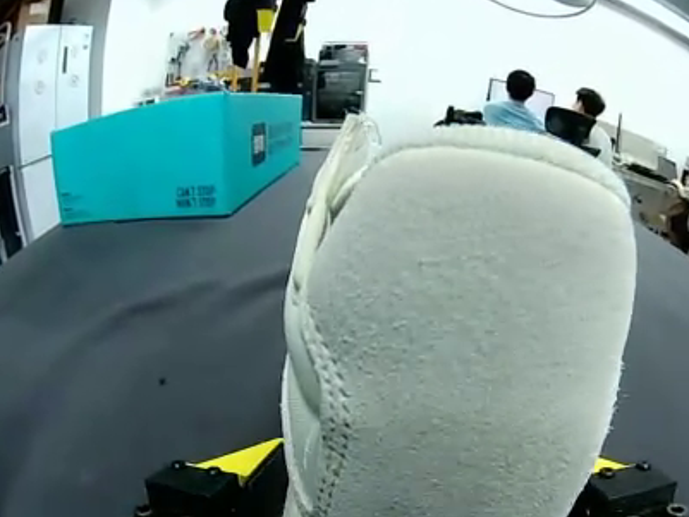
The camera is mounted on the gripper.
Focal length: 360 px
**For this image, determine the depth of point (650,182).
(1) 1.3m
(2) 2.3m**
2

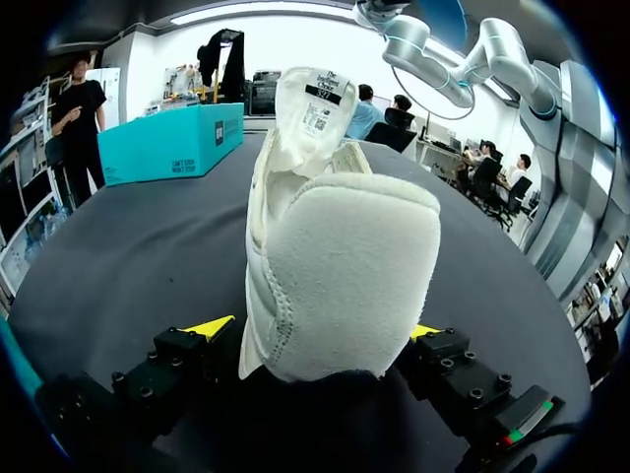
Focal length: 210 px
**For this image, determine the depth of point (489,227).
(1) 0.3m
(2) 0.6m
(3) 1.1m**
1

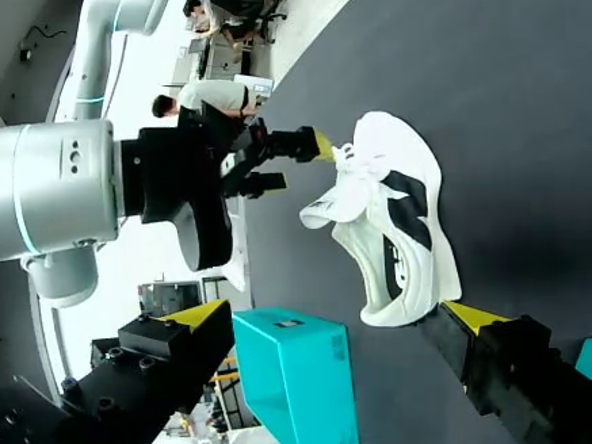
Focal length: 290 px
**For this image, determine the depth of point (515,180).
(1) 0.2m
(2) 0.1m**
1

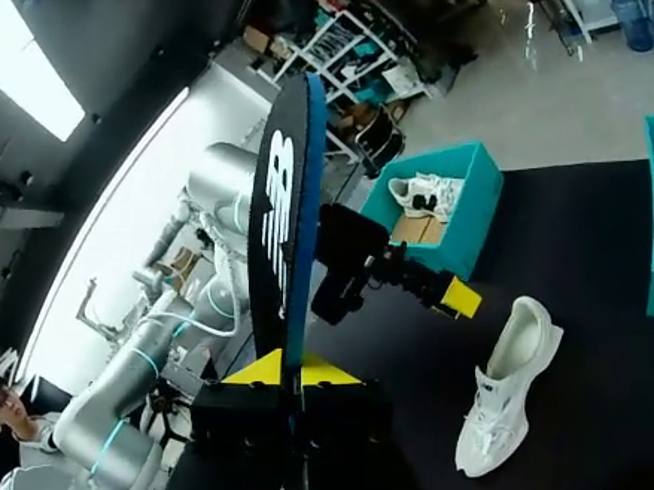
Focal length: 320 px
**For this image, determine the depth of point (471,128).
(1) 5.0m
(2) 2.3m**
2

